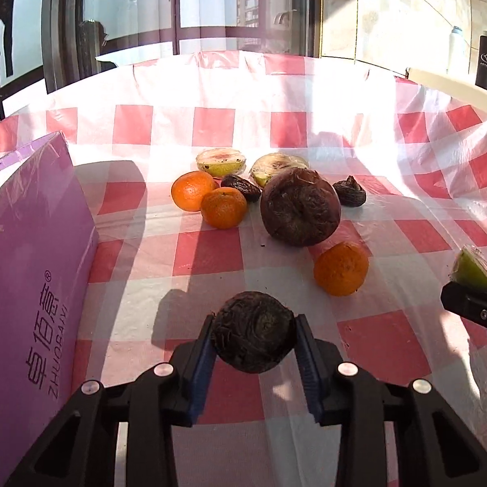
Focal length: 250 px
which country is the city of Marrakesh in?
Marrakesh is in Morocco.

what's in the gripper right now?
A dark, round, rough-skinned item

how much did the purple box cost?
Can't tell from the photo

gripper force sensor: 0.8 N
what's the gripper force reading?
The gripper force sensor reads 0.8 N.

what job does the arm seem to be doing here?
It seems to be picking up or placing produce on a covered table.

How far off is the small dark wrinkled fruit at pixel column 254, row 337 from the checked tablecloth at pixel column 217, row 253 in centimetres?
Between the checked tablecloth at pixel column 217, row 253 and the small dark wrinkled fruit at pixel column 254, row 337, the distance is 11.7 cm.

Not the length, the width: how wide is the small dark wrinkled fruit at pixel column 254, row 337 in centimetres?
The physical width of the small dark wrinkled fruit at pixel column 254, row 337 comes out to 3.5 cm.

